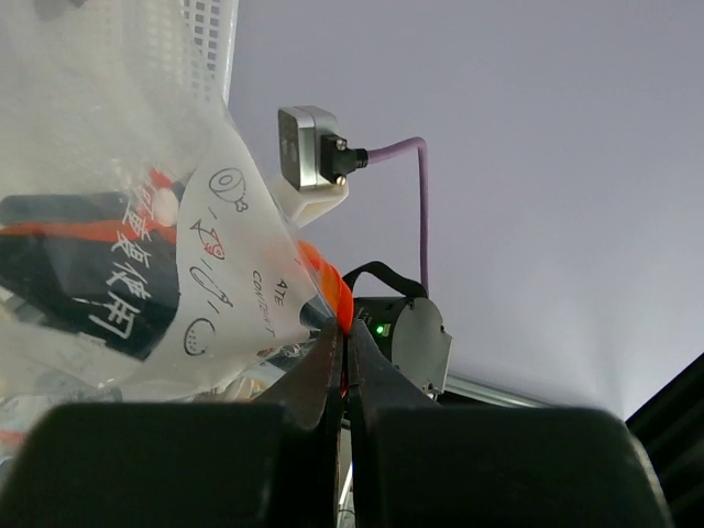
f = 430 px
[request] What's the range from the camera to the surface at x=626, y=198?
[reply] Estimated at 63.1 cm.
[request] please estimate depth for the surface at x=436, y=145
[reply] It's roughly 63.5 cm from the lens.
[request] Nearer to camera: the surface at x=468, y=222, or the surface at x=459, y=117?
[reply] The surface at x=459, y=117 is in front.
